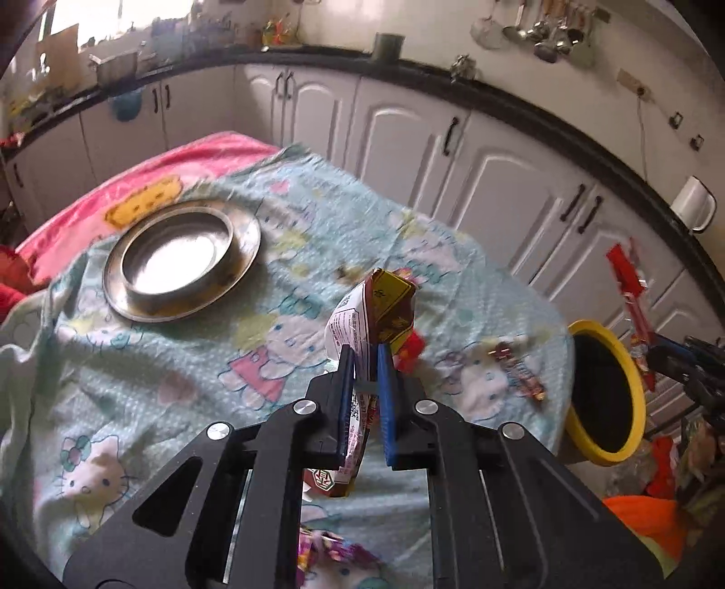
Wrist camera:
How far would I have to move to get from the spot at (553,247) to the spot at (279,274) in a straight line in metres? Answer: Approx. 0.767 metres.
What distance separates the spot at (488,252) from the camera in metres? Answer: Approx. 0.836 metres.
Does the spot at (383,527) lie beyond 0.06 metres of the camera? Answer: Yes.
Determine the additional camera distance of the spot at (180,119) over the spot at (278,405). [metres] Answer: Approx. 0.768 metres.
